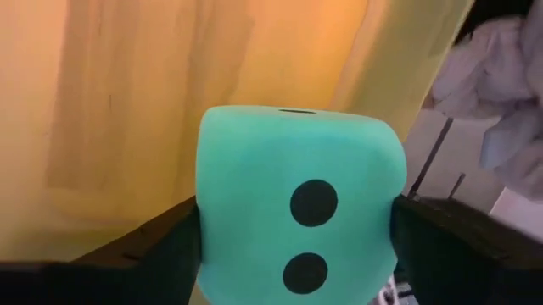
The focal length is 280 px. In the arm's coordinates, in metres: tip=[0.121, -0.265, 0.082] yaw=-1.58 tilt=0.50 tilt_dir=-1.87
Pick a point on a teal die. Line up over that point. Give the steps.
Teal die: at (296, 203)
Spot straight below the gripper: (299, 202)
Error right in the image ≈ -0.009 m
Error up in the image ≈ 0.012 m
Image right, in the arm's axes = (cos(yaw), sin(yaw)) = (cos(-1.58), sin(-1.58)) = (-0.009, -1.000)
Image up, in the arm's axes = (-sin(yaw), cos(yaw)) = (1.000, -0.009)
Move = error right × image right + error up × image up = -0.009 × (-0.009, -1.000) + 0.012 × (1.000, -0.009) = (0.012, 0.009) m
Target = tip + move = (0.121, -0.265) + (0.012, 0.009) = (0.133, -0.256) m
Distance to move = √(0.012² + 0.009²) = 0.015 m
Lined up already (within 0.02 m)? 0.015 < 0.02, so yes
